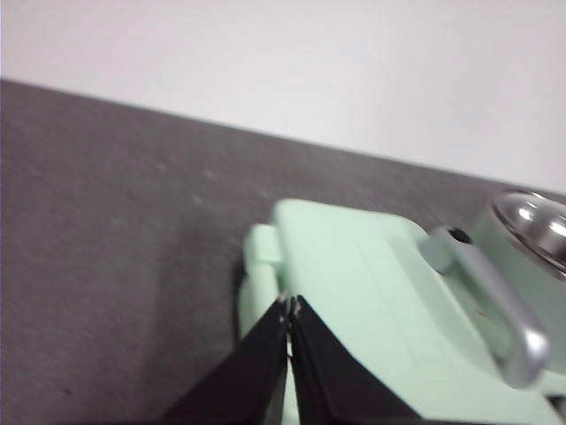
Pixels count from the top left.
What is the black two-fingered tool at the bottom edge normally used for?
Gripping and picking up objects

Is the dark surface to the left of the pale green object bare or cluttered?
The dark surface there is bare.

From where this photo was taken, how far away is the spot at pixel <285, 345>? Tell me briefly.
Its depth is about 10.5 cm.

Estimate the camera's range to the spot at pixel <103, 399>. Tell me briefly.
It's roughly 26.9 cm from the lens.

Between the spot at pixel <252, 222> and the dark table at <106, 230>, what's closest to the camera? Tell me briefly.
Going with the dark table at <106, 230>.

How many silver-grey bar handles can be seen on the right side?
One

